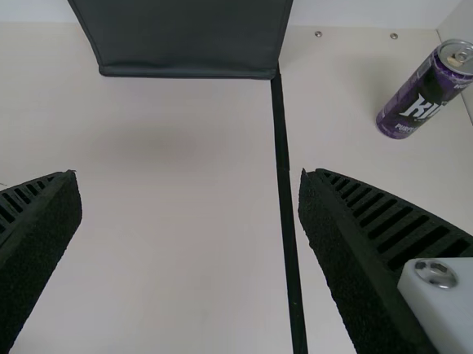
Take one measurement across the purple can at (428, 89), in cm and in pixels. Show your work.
Physical span: about 5.6 cm
Endpoints: (413, 73), (443, 106)
Span in the image = sqrt((443 - 413)^2 + (106 - 73)^2) = 45 px
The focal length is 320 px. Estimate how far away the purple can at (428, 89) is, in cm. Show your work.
Depth = focal length * physical span / span in the image = 320 * 5.6 / 45 = 39.8 cm
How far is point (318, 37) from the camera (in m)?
0.581
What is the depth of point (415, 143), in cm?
49.2
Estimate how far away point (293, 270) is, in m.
0.409
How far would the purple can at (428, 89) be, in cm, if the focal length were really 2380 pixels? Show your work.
Depth = focal length * physical span / span in the image = 2380 * 5.6 / 45 = 296.2 cm
